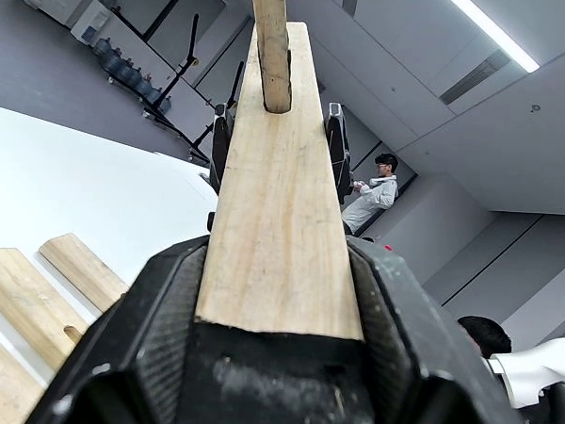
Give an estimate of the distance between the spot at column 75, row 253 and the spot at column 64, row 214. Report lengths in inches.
4.0 inches
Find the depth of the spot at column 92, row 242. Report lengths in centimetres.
37.6 centimetres
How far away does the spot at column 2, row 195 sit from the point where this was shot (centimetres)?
32.3 centimetres
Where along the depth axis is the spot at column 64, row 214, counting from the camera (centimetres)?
37.6 centimetres
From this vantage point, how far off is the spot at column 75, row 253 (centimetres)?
30.7 centimetres
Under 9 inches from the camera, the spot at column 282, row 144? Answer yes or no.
yes
